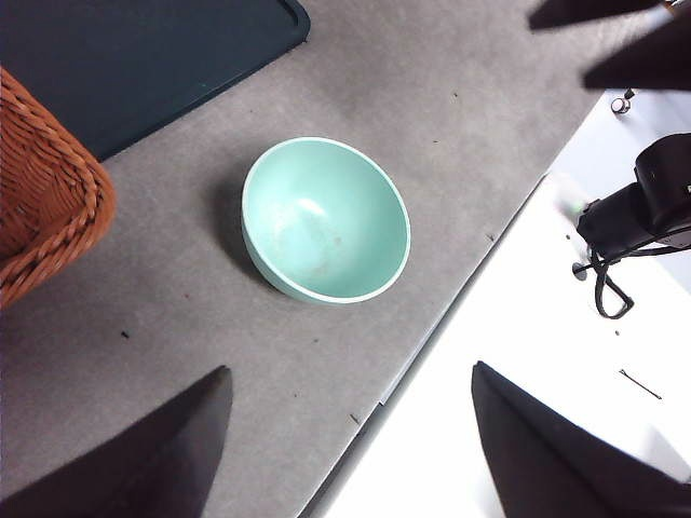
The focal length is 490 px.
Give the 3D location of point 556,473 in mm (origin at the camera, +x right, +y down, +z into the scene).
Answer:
(33, 35, 80)

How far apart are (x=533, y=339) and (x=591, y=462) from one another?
1.253 feet

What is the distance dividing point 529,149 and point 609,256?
13.9 centimetres

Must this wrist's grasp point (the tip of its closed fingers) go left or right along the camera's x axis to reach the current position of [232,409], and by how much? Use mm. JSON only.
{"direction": "left", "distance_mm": 76}

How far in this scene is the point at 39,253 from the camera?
23.6cm

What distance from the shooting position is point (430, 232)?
431 mm

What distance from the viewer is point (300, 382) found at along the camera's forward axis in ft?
1.090

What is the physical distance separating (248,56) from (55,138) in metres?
0.194

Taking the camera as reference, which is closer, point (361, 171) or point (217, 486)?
point (217, 486)

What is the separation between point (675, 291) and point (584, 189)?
15.5 cm

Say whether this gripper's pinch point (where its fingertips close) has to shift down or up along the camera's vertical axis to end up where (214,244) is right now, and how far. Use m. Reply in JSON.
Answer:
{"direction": "up", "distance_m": 0.040}

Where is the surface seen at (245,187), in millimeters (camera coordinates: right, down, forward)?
(-66, -44, 300)

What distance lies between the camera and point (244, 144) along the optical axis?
38.0 centimetres

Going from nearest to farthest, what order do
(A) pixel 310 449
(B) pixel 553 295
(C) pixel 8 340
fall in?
(C) pixel 8 340
(A) pixel 310 449
(B) pixel 553 295

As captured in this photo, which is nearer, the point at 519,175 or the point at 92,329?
the point at 92,329

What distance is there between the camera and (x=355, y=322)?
0.368 m

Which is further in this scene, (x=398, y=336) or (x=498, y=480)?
(x=398, y=336)

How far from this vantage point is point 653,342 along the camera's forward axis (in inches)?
19.94

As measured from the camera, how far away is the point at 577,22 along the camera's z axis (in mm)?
276

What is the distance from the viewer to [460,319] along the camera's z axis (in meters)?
0.410

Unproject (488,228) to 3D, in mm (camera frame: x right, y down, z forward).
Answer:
(128, -30, 464)

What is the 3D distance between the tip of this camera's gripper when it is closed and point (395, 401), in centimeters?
24.8

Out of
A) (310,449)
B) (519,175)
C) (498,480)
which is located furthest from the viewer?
(519,175)

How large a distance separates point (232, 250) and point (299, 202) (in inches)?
2.46

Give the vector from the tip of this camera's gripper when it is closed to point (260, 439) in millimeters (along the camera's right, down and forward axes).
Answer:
(-59, 83, 185)

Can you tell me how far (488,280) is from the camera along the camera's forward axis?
0.440 meters

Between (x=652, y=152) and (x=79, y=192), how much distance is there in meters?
0.434
